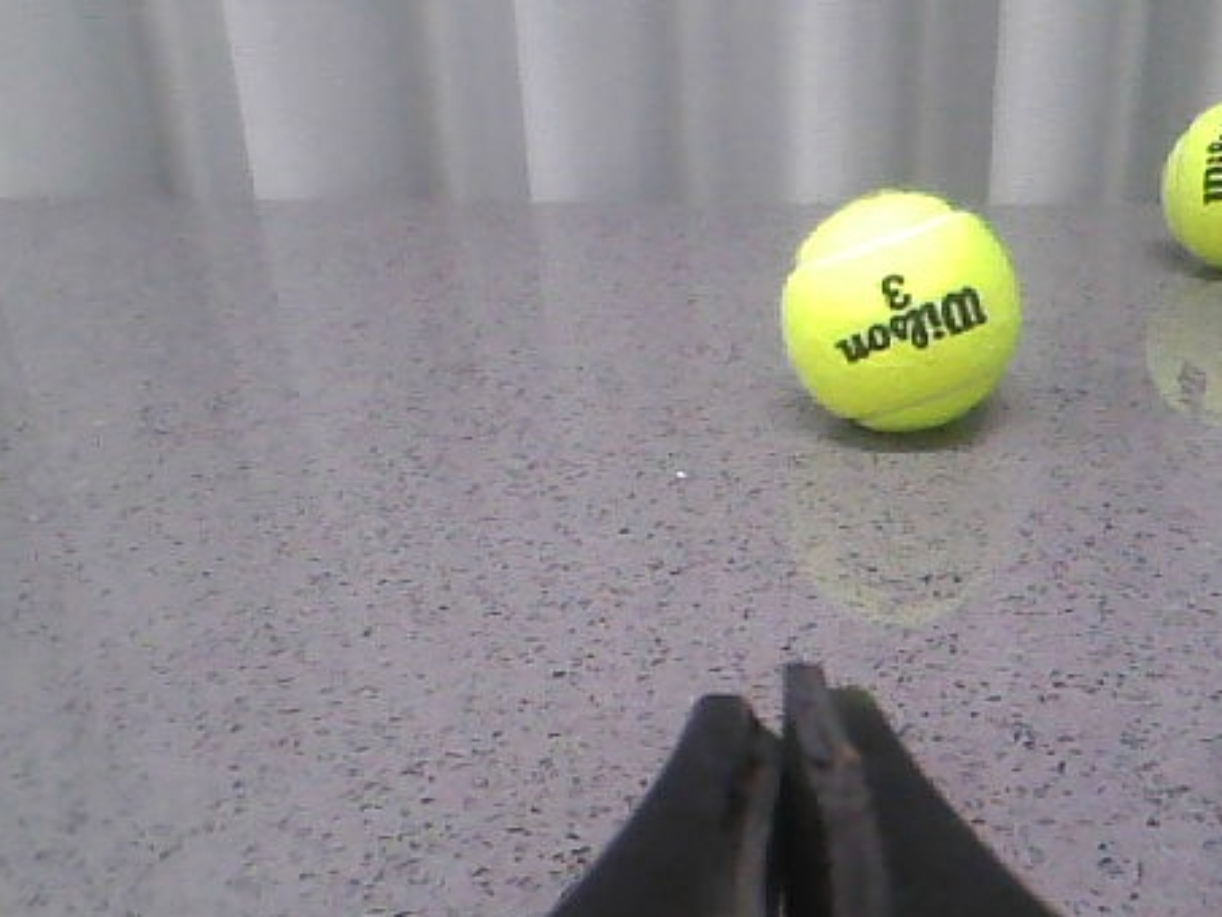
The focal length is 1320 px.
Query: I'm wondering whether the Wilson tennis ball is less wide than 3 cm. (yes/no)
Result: no
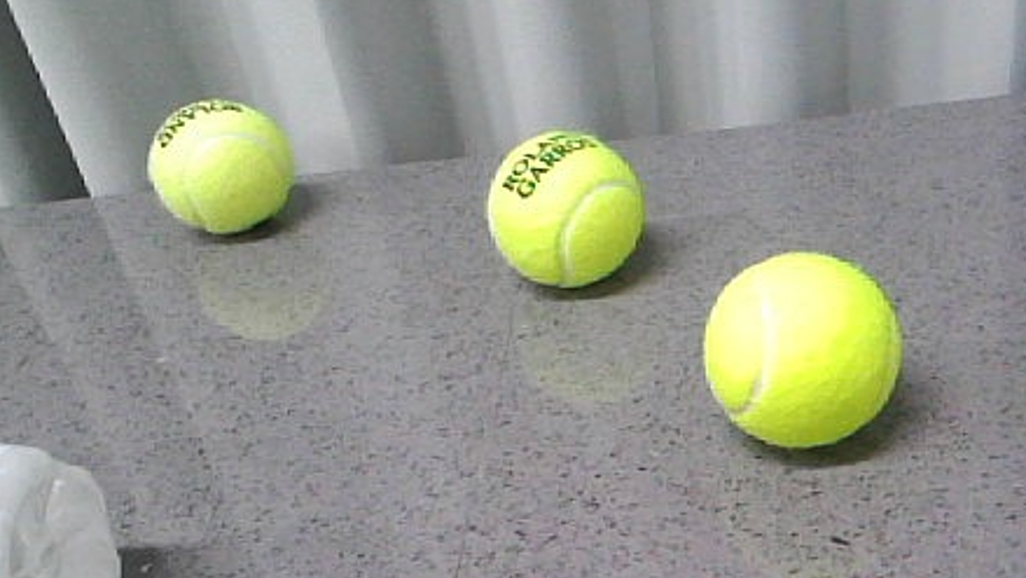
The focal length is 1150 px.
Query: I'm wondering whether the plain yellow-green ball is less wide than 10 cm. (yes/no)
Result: yes
